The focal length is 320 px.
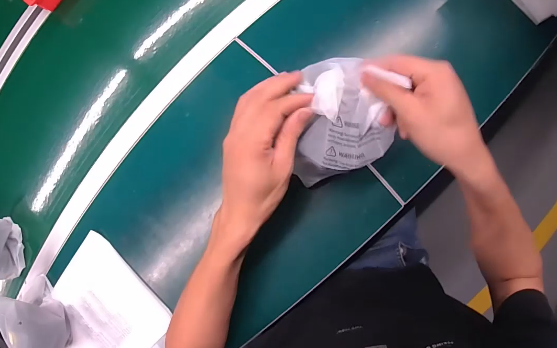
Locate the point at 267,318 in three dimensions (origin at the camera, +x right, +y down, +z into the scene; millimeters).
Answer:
(-15, 208, 433)

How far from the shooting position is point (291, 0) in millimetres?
462

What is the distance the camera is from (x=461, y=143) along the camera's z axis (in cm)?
24.5

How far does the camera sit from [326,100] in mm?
295

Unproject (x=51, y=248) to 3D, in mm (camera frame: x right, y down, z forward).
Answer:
(-440, 127, 496)

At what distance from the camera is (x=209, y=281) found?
33.7 cm

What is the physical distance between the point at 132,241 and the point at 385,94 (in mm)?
425

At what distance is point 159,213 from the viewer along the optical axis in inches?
18.60

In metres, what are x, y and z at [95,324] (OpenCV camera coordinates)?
(-0.345, 0.269, 0.479)

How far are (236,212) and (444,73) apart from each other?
9.21 inches

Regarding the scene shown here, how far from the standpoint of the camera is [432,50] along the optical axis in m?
0.52

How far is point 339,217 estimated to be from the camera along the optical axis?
0.44 m

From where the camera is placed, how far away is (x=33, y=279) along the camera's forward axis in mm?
494

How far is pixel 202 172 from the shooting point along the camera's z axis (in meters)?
0.47
